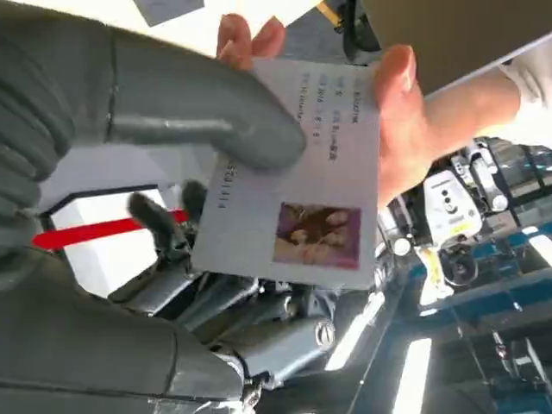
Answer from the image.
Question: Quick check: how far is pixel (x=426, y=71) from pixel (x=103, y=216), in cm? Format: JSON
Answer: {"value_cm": 262.0}

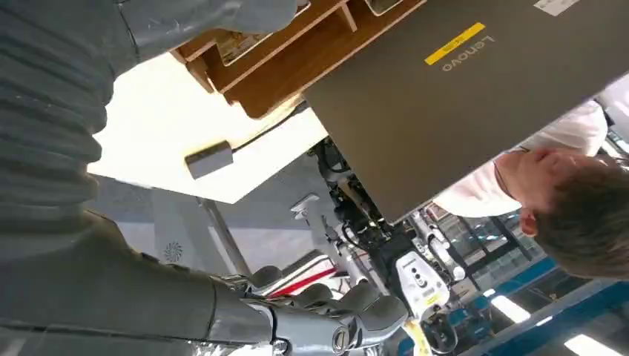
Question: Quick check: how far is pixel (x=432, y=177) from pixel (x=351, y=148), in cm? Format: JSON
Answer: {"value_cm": 10.5}

